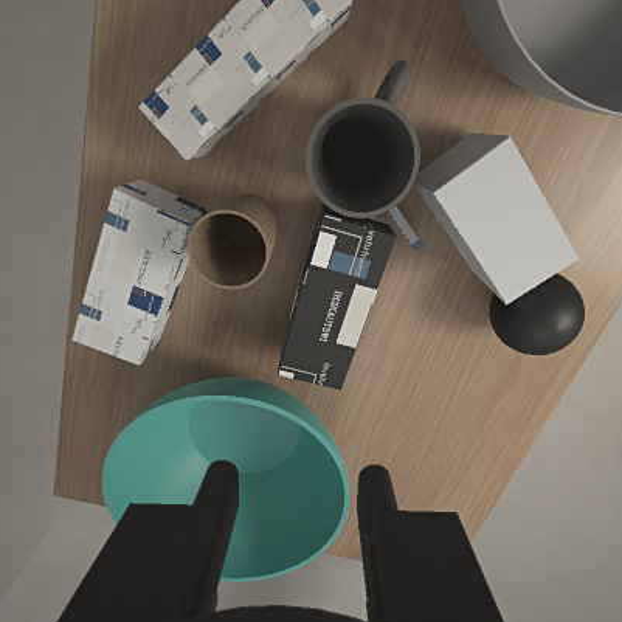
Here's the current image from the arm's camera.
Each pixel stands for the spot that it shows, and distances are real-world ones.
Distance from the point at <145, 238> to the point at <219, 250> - 0.056 meters
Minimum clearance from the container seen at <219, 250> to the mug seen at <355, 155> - 0.043 meters
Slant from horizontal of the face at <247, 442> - 0 deg
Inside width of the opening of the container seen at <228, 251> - 0.051 meters
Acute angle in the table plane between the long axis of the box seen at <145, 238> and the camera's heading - 22 deg
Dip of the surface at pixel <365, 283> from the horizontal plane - 0 deg
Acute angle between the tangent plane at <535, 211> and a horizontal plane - 0 deg
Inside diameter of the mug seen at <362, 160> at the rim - 0.065 meters
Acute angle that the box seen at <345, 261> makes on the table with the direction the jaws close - 76 deg
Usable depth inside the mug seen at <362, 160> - 0.091 meters
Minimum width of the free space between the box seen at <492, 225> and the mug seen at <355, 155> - 0.018 meters
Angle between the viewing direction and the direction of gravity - 24 deg
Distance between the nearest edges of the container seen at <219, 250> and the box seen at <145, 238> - 0.010 meters
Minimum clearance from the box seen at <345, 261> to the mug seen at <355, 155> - 0.010 meters
